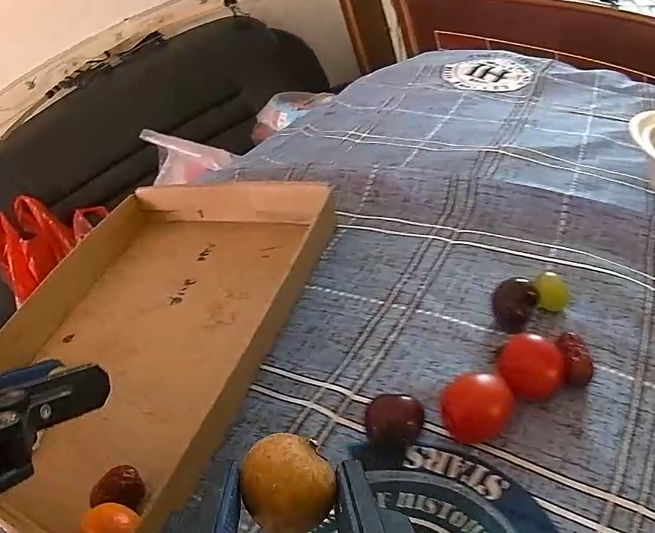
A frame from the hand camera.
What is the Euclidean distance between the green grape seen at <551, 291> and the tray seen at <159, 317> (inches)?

10

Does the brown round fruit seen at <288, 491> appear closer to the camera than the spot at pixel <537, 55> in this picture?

yes

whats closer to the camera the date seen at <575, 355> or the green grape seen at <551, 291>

date

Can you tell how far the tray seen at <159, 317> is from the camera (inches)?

12

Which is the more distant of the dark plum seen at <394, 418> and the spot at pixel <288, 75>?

spot at pixel <288, 75>

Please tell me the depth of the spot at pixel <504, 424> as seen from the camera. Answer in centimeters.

19

